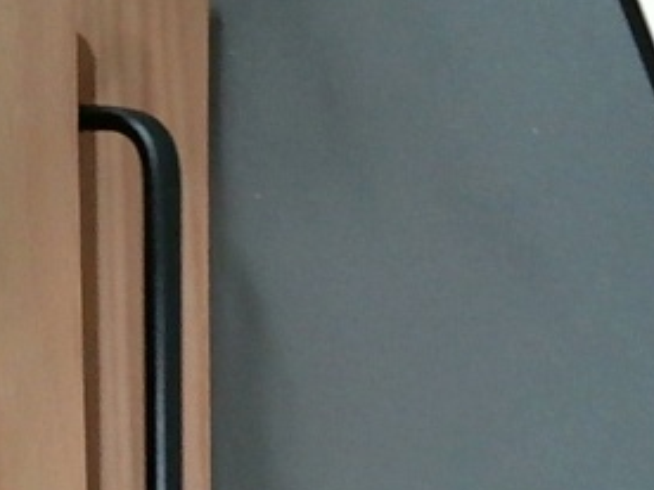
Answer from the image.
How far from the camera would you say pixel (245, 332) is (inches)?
Roughly 15 inches.
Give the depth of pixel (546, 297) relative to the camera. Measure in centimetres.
Approximately 36 centimetres.
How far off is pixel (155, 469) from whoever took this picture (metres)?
0.25 metres.
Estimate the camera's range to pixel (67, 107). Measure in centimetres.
Around 23 centimetres.
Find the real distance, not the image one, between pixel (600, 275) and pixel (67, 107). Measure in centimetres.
21 centimetres or so.
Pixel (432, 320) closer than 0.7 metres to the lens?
Yes.
